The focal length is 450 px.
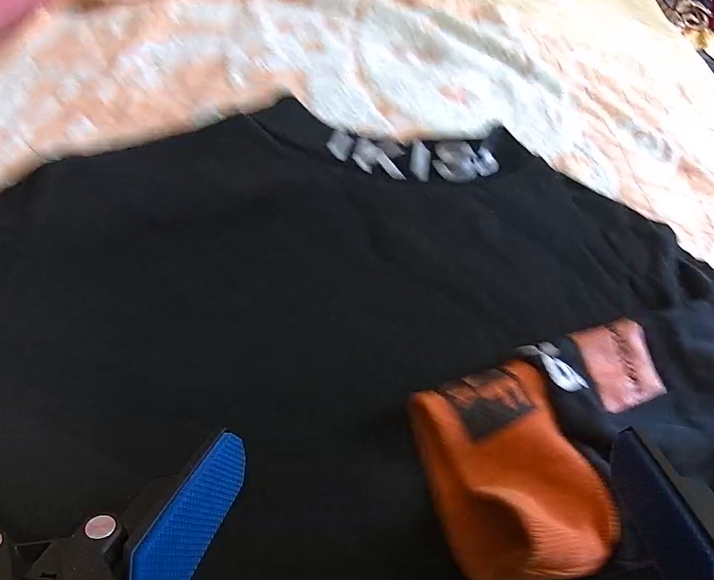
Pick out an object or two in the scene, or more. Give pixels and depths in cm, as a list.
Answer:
- black sweater (168, 312): 16.3 cm
- orange cuff (511, 489): 13.7 cm

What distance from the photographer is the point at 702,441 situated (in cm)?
16.1

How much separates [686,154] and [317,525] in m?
0.446

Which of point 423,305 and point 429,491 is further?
point 423,305

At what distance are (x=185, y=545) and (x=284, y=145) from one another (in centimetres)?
18.3

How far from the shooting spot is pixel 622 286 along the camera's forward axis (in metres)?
0.215

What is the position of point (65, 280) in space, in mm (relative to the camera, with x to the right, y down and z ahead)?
(-123, -5, 161)

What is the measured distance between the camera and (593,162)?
29.5 cm

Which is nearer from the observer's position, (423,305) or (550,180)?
(423,305)

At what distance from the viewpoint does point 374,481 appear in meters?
0.146

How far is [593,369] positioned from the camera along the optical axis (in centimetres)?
17.9

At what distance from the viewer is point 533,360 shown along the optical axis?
6.83 inches

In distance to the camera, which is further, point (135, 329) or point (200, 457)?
point (135, 329)

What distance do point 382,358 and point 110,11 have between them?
41.0 cm

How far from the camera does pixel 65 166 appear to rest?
0.610 feet

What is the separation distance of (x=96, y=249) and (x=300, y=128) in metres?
0.116

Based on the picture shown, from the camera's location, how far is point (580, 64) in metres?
0.408

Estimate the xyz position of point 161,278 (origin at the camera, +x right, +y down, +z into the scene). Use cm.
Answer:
(-7.9, -0.5, 17.0)
